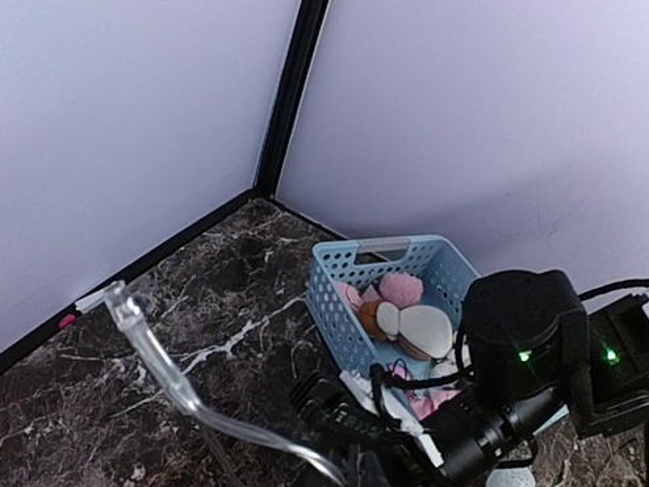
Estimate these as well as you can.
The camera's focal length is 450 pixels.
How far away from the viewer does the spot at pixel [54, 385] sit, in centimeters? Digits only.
36.7
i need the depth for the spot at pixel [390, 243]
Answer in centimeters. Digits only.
56.7
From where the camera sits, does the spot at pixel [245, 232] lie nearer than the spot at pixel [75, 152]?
No
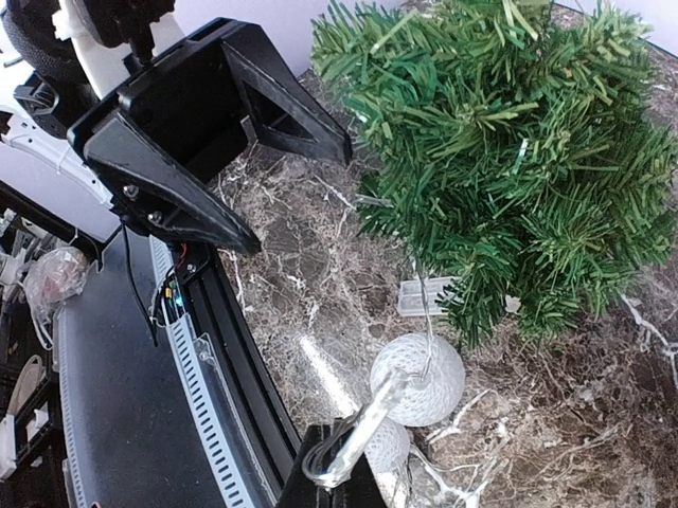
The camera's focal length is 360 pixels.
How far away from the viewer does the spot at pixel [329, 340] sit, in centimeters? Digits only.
37.5
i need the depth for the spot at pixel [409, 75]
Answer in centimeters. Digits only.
11.6
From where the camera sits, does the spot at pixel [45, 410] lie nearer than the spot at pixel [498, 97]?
No
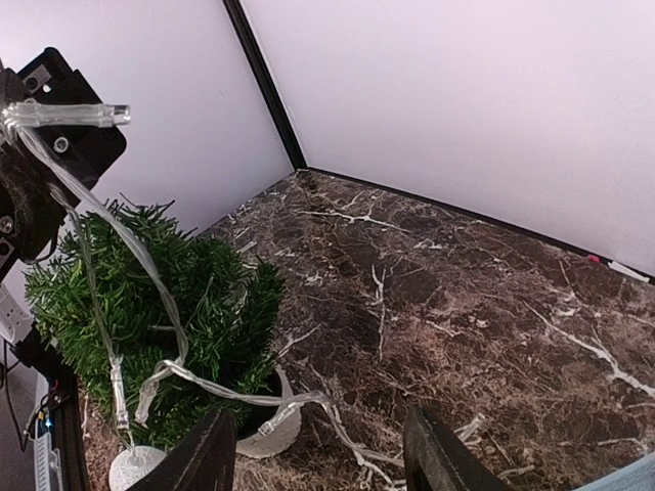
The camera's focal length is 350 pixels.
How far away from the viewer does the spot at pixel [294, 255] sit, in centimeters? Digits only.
61.1
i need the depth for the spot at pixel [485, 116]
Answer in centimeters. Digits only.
43.5
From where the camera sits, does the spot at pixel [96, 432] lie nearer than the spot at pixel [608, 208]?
No
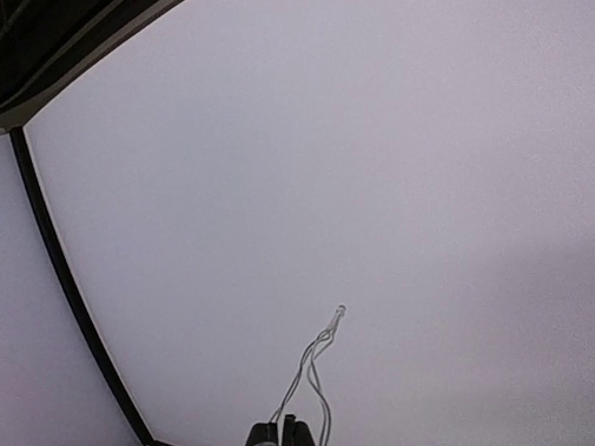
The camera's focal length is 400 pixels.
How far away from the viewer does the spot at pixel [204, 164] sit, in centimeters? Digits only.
62.3
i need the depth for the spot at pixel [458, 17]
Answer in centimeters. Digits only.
40.0
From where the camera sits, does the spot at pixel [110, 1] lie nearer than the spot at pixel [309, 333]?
No
